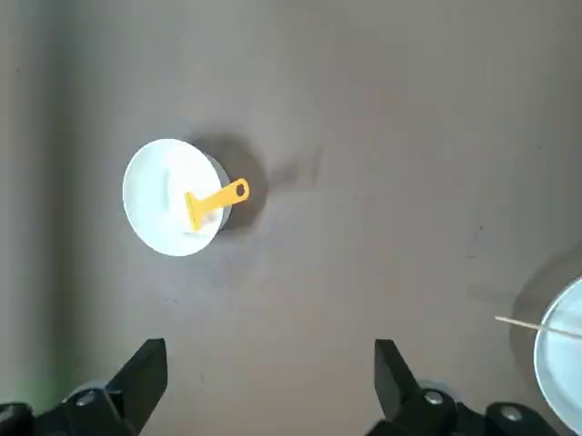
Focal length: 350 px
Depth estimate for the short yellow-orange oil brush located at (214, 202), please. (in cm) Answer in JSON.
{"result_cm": 33.9}

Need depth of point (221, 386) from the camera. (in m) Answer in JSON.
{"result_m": 0.432}

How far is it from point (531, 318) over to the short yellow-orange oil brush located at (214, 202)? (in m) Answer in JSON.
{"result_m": 0.312}

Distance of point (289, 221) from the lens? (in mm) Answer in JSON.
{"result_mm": 370}

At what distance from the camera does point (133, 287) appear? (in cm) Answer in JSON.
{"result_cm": 44.6}

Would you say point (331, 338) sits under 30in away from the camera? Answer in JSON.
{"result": true}

